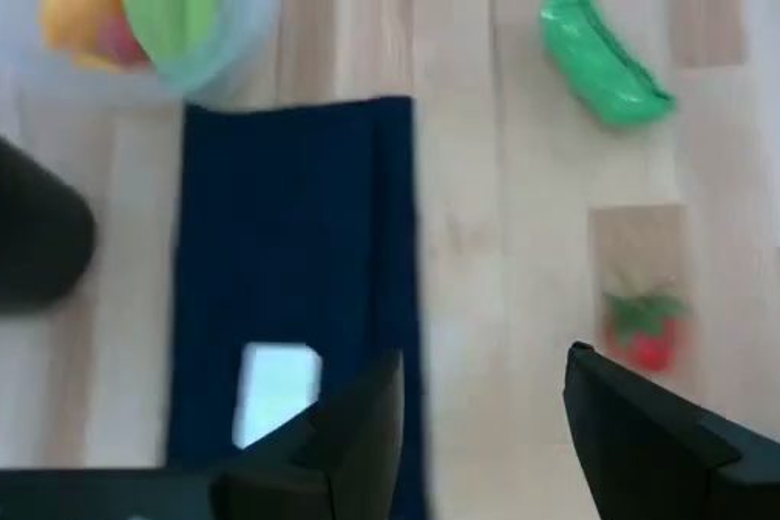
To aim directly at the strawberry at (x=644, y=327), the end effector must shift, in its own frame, down.
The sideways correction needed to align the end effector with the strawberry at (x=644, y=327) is 8.0 cm right.
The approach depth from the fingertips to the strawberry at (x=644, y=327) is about 9.8 cm.
